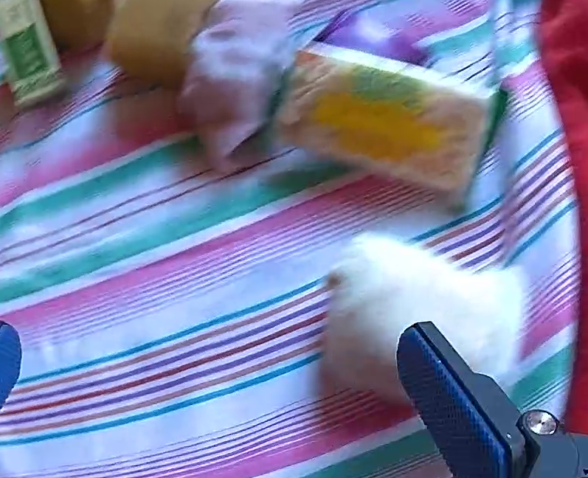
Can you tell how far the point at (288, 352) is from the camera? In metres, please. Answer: 0.18 metres.
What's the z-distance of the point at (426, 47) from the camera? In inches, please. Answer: 9 inches.
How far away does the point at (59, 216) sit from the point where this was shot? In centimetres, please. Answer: 22 centimetres.
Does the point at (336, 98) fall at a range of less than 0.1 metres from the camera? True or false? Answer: False.
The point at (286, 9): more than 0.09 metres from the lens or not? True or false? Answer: True.
